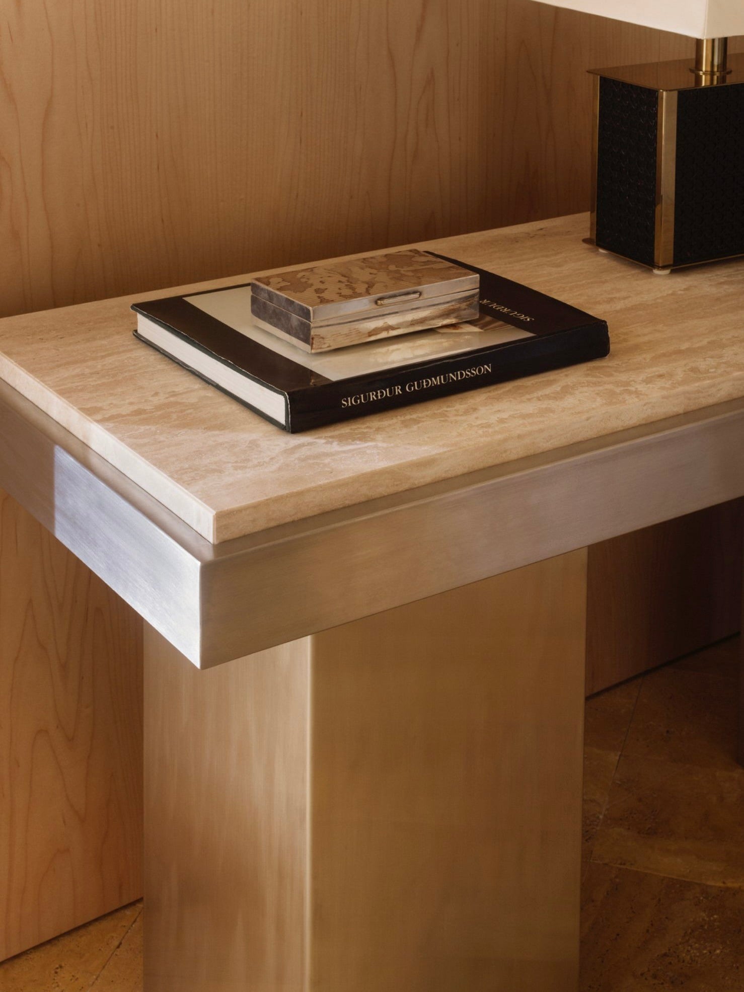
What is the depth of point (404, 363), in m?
1.817
